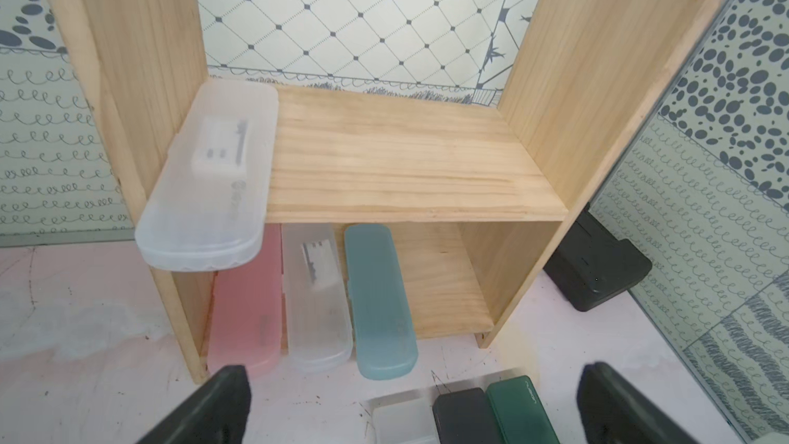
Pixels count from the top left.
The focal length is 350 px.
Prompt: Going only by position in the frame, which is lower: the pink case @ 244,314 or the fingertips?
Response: the fingertips

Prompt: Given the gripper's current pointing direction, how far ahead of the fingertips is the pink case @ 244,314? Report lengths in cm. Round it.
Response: 24 centimetres

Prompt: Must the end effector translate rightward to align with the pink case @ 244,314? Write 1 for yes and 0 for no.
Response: 0

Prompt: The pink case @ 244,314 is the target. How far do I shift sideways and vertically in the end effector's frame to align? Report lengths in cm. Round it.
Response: 20 centimetres to the left / 23 centimetres down

